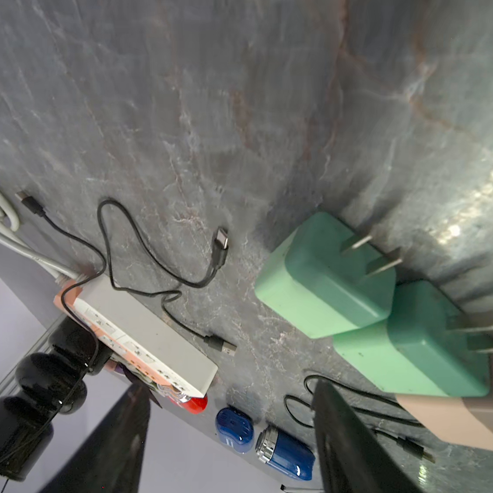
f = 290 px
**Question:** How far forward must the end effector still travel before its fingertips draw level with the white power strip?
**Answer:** approximately 15.2 cm

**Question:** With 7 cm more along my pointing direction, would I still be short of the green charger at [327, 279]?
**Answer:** no

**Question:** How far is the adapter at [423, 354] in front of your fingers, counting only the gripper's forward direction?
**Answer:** approximately 1.8 cm

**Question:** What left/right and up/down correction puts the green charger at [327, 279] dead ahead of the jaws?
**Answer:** 3.6 cm to the right, 2.5 cm up

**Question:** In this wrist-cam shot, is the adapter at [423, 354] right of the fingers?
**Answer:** yes

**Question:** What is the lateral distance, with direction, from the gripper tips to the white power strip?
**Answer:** 9.8 cm to the left

